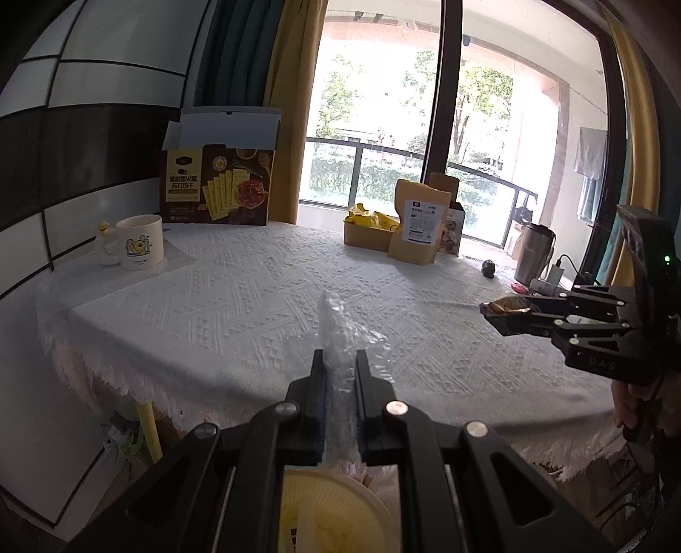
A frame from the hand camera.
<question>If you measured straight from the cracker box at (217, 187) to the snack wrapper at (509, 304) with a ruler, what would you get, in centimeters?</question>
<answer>69.3 centimeters.</answer>
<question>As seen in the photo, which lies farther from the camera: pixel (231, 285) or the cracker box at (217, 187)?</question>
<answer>The cracker box at (217, 187).</answer>
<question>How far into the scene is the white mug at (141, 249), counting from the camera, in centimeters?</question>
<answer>36.2 centimeters.</answer>
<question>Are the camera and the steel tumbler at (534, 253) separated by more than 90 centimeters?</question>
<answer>Nope.</answer>
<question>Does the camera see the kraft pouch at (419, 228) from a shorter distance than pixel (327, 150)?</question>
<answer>Yep.</answer>
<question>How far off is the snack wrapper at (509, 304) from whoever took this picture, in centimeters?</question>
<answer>19.2 centimeters.</answer>
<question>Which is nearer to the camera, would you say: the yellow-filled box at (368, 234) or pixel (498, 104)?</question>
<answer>The yellow-filled box at (368, 234).</answer>
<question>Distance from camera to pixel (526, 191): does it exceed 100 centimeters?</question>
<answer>Yep.</answer>
